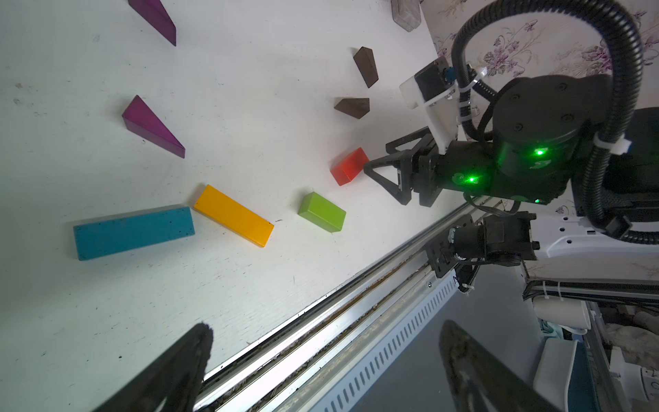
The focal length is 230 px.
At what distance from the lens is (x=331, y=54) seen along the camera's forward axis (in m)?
0.429

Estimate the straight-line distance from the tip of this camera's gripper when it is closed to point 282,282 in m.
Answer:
0.222

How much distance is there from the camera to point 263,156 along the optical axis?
32.1 cm

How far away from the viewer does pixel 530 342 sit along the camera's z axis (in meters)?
0.641

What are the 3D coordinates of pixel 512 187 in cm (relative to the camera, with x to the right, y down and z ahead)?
(17.9, -1.4, 22.1)

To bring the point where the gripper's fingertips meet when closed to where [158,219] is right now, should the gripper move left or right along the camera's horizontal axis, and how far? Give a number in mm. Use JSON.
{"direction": "left", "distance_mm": 169}

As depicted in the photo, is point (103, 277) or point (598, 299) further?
point (598, 299)

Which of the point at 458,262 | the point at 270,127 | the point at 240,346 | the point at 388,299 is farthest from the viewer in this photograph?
the point at 458,262

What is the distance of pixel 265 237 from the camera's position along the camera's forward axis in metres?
0.287

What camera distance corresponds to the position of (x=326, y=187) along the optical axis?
36.9cm

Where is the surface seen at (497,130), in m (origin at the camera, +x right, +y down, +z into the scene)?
(0.146, -0.058, 0.197)

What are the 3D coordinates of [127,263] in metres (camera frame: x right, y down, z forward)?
(-0.194, 0.055, 0.226)

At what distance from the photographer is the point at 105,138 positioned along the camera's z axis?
0.235 meters

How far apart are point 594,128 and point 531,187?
0.182 feet

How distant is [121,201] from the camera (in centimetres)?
23.2

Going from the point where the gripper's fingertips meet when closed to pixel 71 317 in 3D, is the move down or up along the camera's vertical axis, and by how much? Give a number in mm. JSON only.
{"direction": "down", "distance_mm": 42}

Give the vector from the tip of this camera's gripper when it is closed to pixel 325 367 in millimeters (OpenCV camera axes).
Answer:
(-1, 159, 218)

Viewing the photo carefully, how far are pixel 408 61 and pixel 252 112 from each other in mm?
446

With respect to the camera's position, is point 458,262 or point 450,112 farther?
point 458,262

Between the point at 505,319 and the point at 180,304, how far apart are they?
28.74 inches

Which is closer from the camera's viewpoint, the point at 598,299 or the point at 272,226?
the point at 272,226

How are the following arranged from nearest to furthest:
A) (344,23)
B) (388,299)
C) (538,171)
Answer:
(538,171) < (388,299) < (344,23)

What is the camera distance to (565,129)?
171 mm

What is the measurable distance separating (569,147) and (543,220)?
10.93 inches

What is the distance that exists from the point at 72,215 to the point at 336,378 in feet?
1.126

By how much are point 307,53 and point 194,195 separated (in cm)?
29.3

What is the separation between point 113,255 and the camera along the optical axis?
0.725 feet
